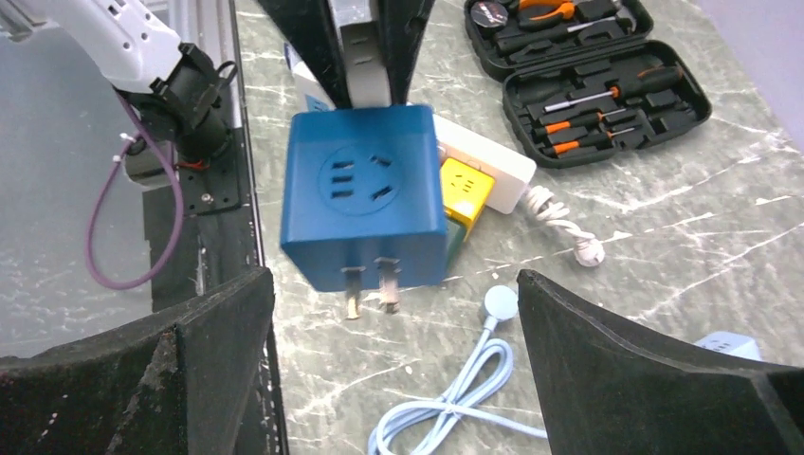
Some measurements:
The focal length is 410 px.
Input: Would a hand coming straight in from the right edge of the frame pass the light blue power strip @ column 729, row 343's horizontal position before reaching the blue plastic cube socket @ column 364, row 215's? Format: JSON
Output: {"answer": "yes"}
Input: If the robot's rightward approach in the camera view was meant to end in line with the light blue power strip, which error did it make, stopped short or overshot? Format: JSON
Output: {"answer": "stopped short"}
Input: In 'the blue plastic cube socket is ___ the camera than the light blue power strip', which phrase, closer to or farther from, would make the sentence right? Format: JSON
Output: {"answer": "closer to"}
Input: If the arm drove the camera straight at either of the blue plastic cube socket or the light blue power strip at the same speed, which would leave more time to stop before impact? Format: JSON
Output: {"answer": "the light blue power strip"}
Input: Scanning this photo from bottom to top, which do you reach first, the blue plastic cube socket or the light blue power strip? Format: JSON
Output: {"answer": "the light blue power strip"}
